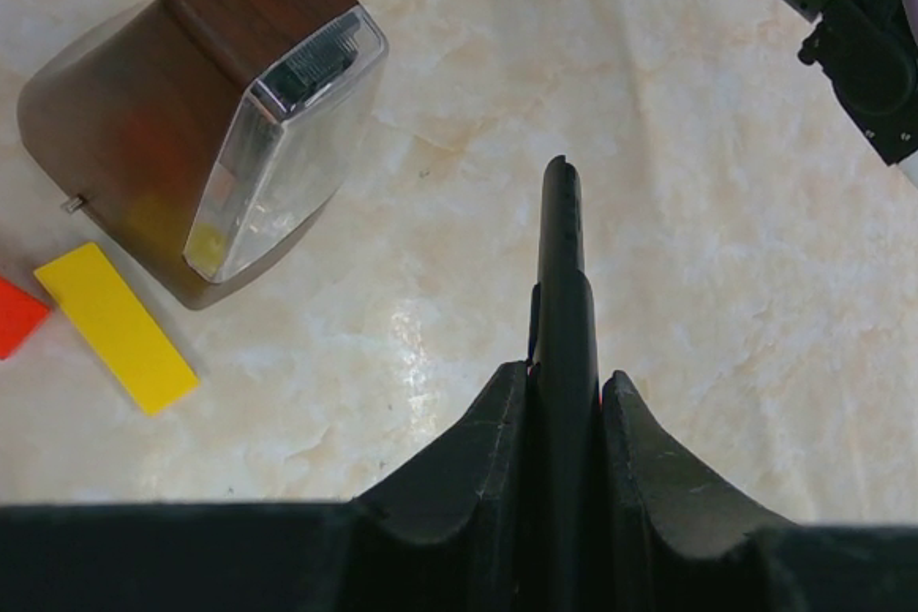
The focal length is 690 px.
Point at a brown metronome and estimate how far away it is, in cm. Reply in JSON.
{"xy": [190, 116], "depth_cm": 17.1}
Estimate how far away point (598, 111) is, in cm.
45.3
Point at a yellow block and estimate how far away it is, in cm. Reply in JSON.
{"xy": [92, 294], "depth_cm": 28.5}
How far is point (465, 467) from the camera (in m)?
0.093
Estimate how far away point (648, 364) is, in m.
0.471
